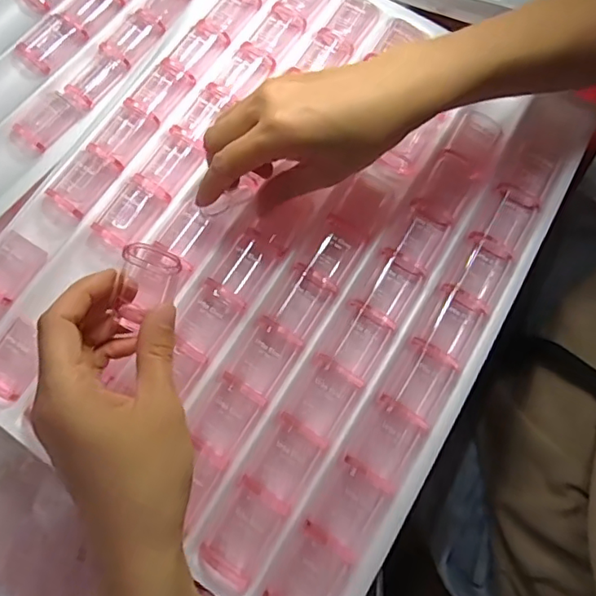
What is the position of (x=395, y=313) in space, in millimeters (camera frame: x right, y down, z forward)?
(61, 7, 344)

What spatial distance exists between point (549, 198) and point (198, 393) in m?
0.261

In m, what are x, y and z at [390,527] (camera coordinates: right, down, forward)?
(0.051, 0.124, 0.324)

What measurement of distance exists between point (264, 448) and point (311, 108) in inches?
7.66

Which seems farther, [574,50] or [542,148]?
[542,148]

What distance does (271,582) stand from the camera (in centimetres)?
31.1

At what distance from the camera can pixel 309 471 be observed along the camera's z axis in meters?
0.320

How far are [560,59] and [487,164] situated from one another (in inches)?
3.27

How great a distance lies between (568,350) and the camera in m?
0.404

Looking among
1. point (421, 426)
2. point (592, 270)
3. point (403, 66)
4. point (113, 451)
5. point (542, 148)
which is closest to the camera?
point (113, 451)

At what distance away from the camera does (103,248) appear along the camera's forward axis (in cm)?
34.8

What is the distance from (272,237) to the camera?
34.5 cm

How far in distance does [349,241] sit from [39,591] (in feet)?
0.868

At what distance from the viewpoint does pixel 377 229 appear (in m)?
0.352

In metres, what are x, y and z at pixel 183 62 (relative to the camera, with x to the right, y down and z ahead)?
(-0.086, -0.175, 0.370)

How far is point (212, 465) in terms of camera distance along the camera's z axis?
31.7 cm

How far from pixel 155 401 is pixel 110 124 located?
205 mm

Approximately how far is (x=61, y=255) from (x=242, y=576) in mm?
217

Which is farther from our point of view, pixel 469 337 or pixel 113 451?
pixel 469 337

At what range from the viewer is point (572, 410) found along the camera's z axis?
0.379 metres

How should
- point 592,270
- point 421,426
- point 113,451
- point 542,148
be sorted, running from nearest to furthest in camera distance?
point 113,451 < point 421,426 < point 542,148 < point 592,270

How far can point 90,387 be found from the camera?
0.772ft

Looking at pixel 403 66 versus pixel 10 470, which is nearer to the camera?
pixel 403 66
